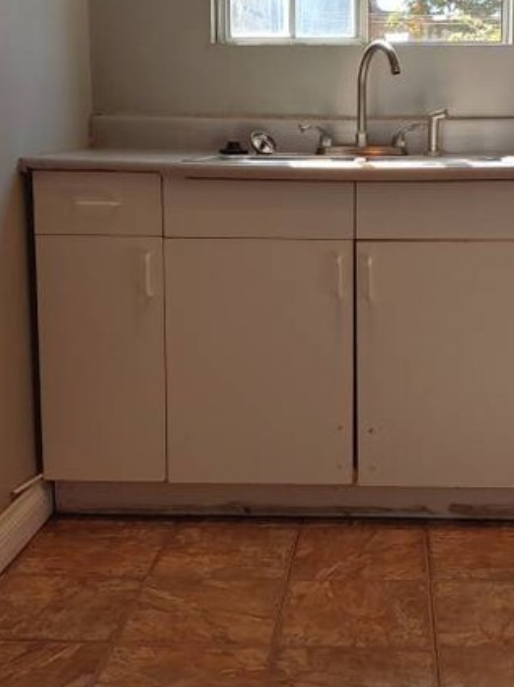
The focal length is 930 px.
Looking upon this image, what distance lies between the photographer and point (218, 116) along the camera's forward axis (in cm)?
272

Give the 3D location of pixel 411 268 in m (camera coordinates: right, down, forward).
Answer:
(0.37, -0.18, 2.19)

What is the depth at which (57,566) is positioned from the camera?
7.27 ft

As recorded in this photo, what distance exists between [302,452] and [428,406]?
0.33 m

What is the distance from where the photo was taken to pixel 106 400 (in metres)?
2.36

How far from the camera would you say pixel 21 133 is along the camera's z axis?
2.26 m

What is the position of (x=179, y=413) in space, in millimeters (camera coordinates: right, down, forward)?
(-186, 167, 2334)

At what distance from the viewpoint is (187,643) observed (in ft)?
6.07

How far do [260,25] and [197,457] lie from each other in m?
1.30

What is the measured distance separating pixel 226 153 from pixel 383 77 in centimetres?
52

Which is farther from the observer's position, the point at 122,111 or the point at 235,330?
the point at 122,111

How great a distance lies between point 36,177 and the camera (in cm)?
227

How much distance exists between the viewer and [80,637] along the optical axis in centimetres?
190

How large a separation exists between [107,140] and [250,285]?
2.61 ft

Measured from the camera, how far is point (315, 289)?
2236mm

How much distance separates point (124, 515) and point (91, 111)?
3.82ft

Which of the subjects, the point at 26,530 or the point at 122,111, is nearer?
the point at 26,530

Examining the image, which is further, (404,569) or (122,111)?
(122,111)

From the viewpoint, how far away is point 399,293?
7.25 feet

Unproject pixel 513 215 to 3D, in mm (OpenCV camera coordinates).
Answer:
(606, -303, 2132)

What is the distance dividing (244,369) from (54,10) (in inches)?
41.8
